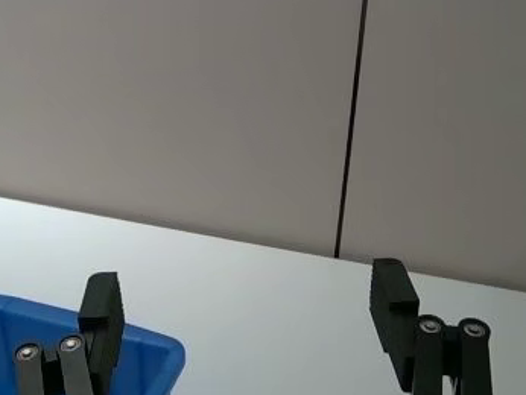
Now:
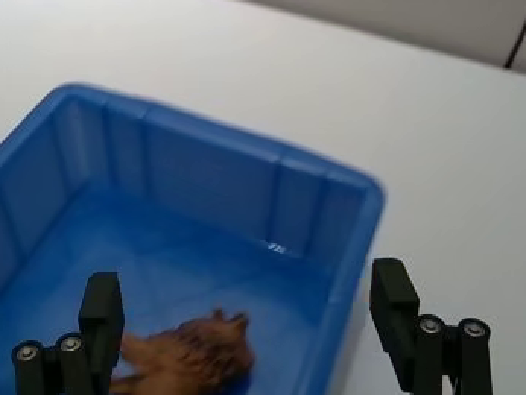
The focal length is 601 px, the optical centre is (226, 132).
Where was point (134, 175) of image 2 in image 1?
out of view
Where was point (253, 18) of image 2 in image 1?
[127, 232]
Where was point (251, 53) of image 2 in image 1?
[122, 260]
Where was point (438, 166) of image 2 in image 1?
[269, 339]
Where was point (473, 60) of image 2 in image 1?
[308, 251]
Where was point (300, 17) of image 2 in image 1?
[167, 228]
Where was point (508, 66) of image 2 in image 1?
[335, 256]
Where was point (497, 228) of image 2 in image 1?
[314, 386]
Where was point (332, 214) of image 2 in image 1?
[153, 377]
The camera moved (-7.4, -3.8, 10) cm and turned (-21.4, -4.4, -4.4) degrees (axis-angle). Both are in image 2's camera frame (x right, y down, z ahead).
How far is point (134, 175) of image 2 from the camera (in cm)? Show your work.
Same point in image 1: out of view, so can't triangulate
Depth by eye ≈ 34.3 cm
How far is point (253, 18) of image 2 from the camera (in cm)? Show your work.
Same point in image 1: (127, 232)
Lens distortion: small
Without the rotation = (127, 232) rotated by (21.4, 4.4, 4.4) degrees = (175, -1)
Parallax in x = 175 - 253 = -78 px
Pixels from centre = 175 - 226 = -51 px
Depth = (focal length · move right - pixels from centre · move ahead) / parallax = (601 · (-7.4) - (-51) · 10) / (-78) = (-4447.4 - (-510)) / (-78) = -3937.4 / (-78) = 50.5 cm
